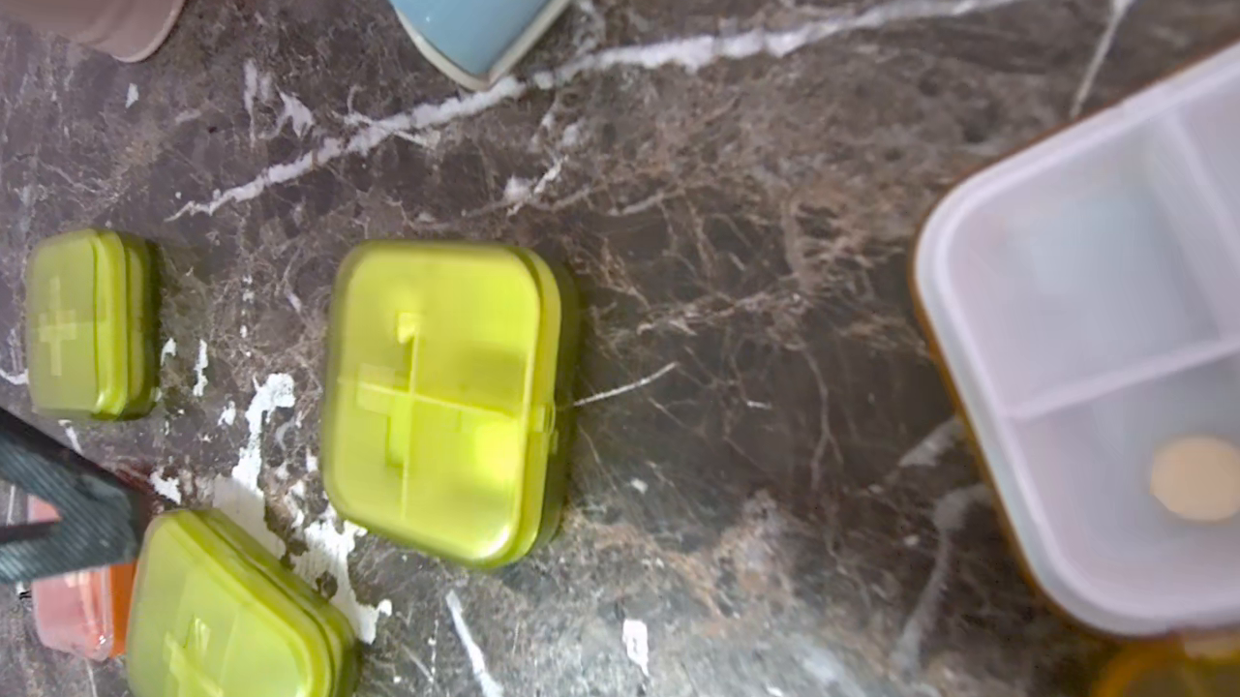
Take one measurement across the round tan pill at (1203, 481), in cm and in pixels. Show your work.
True span ≈ 1.1 cm
Edge pixels: (1203, 435), (1203, 523)
Apparent span = 523 - 435 = 88 px
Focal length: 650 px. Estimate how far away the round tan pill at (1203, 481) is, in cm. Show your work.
Depth = focal length · true span / apparent span = 650 · 1.1 / 88 = 8.1 cm
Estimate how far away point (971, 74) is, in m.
0.114
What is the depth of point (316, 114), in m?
0.207
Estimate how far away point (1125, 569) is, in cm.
9.1
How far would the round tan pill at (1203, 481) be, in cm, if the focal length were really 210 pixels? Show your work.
Depth = focal length · true span / apparent span = 210 · 1.1 / 88 = 2.6 cm
